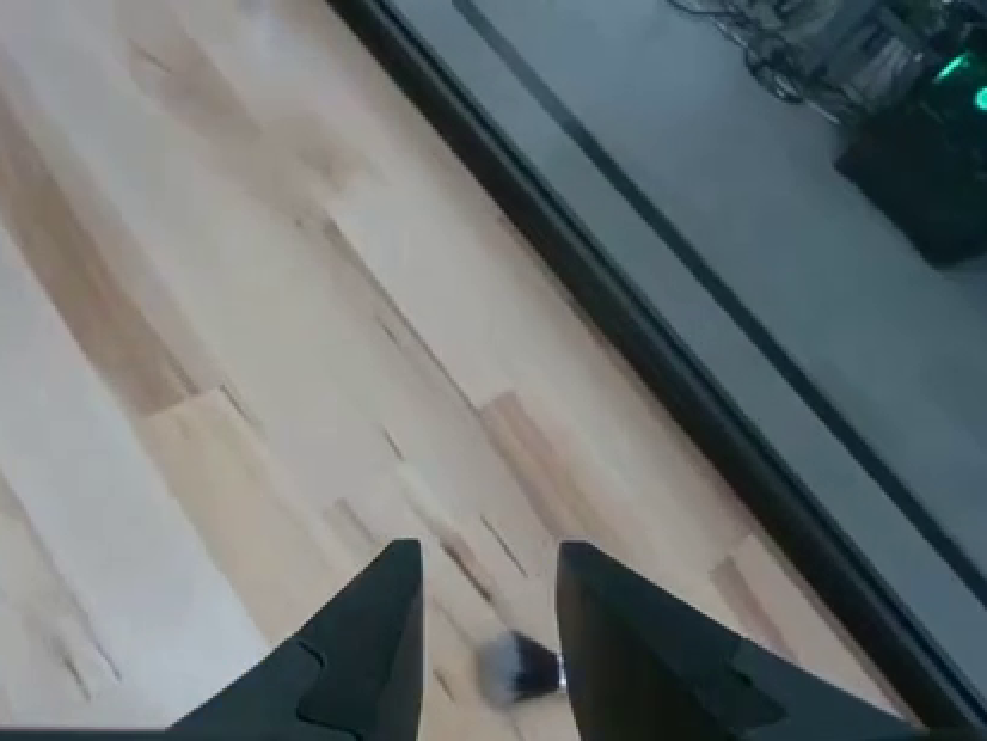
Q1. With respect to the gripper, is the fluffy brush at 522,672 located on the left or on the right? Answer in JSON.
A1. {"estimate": "right"}

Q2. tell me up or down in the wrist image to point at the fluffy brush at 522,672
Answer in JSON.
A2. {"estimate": "down"}

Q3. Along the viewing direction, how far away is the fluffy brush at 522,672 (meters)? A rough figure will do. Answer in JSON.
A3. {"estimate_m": 0.28}

